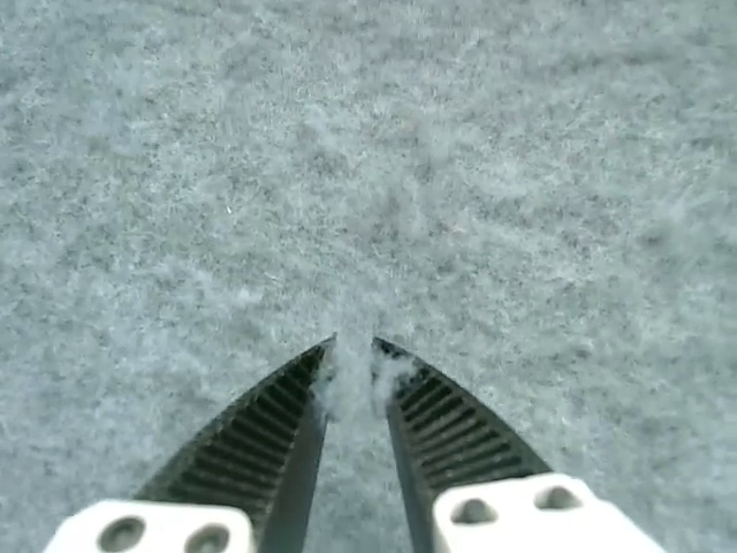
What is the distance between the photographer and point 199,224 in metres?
0.166

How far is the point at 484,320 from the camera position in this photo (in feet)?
0.507

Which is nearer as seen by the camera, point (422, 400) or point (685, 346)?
point (422, 400)

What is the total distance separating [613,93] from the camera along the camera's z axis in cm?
17.9

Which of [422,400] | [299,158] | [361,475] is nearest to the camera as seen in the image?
[422,400]

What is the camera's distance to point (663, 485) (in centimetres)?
14.0

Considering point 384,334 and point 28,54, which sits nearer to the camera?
point 384,334

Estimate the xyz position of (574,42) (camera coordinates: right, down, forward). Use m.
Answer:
(0.073, -0.082, 0.186)

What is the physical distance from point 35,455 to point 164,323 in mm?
49

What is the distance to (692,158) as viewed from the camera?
17.1 centimetres

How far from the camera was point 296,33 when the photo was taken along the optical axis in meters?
0.190

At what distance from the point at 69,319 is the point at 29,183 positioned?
0.168 ft

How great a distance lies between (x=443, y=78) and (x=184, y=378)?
0.427 feet

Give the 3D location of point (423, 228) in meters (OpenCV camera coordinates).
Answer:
(0.017, -0.014, 0.164)

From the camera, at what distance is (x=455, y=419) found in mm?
101

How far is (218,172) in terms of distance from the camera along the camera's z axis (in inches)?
6.78

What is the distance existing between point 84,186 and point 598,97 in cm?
17.5

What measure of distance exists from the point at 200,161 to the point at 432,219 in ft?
0.260

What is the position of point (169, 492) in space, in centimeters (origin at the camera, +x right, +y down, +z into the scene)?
(-3.2, 3.5, 8.3)

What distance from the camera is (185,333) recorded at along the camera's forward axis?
15.5 centimetres

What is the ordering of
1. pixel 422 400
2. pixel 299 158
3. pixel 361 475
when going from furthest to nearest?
1. pixel 299 158
2. pixel 361 475
3. pixel 422 400

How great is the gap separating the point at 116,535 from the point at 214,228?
107mm

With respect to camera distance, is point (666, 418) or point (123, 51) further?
point (123, 51)
